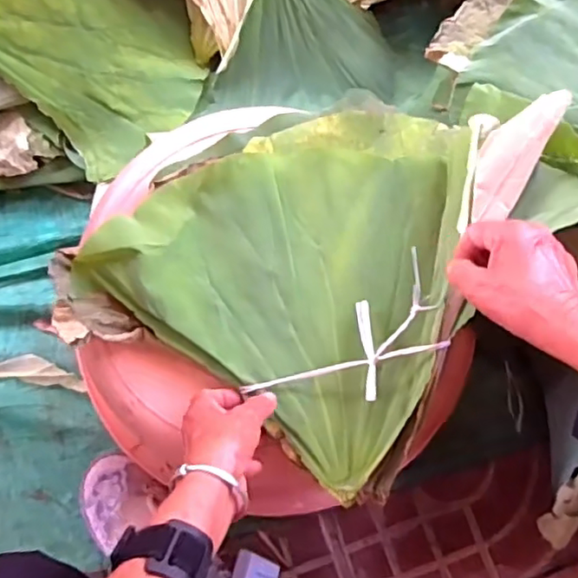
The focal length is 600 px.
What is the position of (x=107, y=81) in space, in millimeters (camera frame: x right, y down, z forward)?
(-227, -264, 762)

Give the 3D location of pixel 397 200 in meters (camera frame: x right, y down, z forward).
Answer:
(0.105, -0.085, 0.557)

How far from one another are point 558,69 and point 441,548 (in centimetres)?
54.8

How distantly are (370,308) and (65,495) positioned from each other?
448mm

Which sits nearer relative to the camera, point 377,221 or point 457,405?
point 377,221

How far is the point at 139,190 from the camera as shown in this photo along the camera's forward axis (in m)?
0.607

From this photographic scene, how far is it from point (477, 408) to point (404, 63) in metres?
0.458

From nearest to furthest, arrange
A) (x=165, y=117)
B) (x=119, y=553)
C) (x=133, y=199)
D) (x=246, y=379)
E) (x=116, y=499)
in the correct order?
(x=119, y=553), (x=246, y=379), (x=133, y=199), (x=116, y=499), (x=165, y=117)

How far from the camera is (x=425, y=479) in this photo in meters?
0.688

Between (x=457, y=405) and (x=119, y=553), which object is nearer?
(x=119, y=553)

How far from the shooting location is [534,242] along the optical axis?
390 mm

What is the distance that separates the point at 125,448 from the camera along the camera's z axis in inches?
27.69

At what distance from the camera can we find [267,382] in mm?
531

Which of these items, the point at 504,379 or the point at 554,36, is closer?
the point at 554,36

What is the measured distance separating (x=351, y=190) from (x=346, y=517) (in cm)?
38.0

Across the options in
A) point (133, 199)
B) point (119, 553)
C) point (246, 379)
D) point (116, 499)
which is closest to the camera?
point (119, 553)

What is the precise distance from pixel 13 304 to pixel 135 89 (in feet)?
1.011

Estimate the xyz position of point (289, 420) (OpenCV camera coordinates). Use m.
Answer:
(0.003, 0.110, 0.516)

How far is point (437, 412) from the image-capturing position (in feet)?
2.266

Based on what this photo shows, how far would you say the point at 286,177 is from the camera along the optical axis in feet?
1.871

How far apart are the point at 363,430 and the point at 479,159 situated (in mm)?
254

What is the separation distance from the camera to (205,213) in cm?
57.0

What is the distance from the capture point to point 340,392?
0.533 metres
